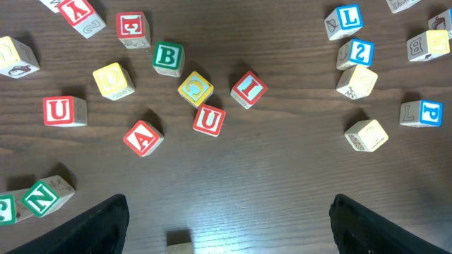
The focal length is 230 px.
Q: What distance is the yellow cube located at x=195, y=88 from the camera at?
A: Somewhere near 257 mm.
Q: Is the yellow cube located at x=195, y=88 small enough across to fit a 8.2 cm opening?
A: Yes
